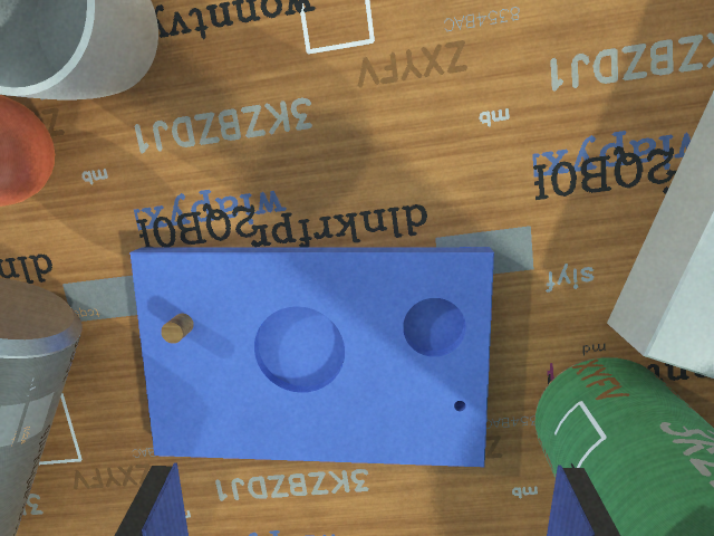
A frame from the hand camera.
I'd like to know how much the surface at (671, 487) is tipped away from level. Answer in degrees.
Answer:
90
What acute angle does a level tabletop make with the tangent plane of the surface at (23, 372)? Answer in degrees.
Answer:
55
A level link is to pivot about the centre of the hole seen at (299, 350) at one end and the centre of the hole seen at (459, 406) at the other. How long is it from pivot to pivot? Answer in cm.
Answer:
7
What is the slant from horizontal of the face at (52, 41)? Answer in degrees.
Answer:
0
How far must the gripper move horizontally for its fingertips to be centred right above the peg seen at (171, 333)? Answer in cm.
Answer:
8
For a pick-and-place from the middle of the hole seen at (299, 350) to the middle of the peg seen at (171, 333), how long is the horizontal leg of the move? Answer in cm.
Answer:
5
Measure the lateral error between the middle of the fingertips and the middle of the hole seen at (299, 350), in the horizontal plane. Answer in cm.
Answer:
3
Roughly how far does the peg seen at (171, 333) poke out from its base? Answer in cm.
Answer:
1
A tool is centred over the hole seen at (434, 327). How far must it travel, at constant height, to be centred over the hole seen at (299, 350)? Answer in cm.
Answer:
5
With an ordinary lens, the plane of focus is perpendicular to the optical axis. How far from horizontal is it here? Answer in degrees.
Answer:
14
